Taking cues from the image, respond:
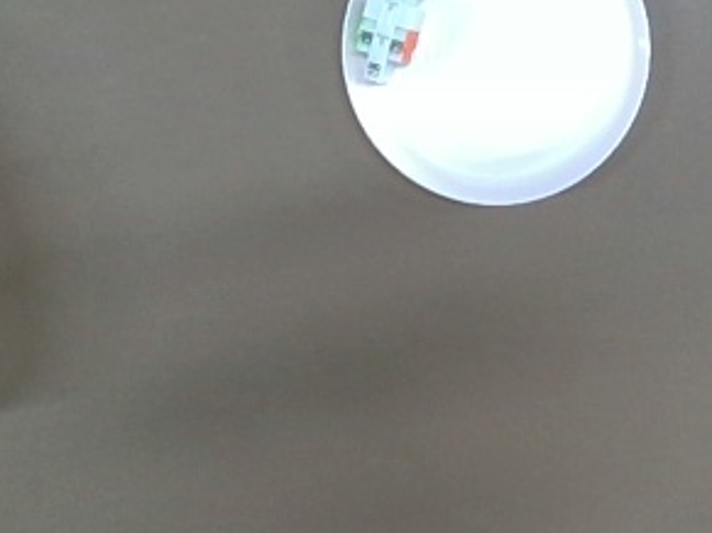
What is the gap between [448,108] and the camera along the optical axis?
0.581 m

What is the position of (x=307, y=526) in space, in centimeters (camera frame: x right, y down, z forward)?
(-3.0, 17.6, 66.7)

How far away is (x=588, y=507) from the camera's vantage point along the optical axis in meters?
0.625

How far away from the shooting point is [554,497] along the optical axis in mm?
628

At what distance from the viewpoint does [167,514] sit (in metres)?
0.685

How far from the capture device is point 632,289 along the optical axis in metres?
0.587

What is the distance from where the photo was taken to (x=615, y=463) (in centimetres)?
61.5

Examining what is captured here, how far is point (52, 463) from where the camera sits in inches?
27.29

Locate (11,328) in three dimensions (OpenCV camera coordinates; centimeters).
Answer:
(-22.5, 4.0, 67.6)

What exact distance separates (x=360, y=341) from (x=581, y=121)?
0.202 m

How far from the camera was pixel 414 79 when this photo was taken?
58.1 centimetres

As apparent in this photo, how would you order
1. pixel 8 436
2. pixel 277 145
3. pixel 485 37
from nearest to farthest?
1. pixel 485 37
2. pixel 277 145
3. pixel 8 436

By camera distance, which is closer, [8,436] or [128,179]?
[128,179]

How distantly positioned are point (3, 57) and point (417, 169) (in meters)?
0.273

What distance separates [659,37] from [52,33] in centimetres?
37.9

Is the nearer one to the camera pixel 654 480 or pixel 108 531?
pixel 654 480

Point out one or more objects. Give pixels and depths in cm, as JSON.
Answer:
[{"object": "pink plate", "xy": [554, 108], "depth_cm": 56.8}]

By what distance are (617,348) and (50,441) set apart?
1.275 feet
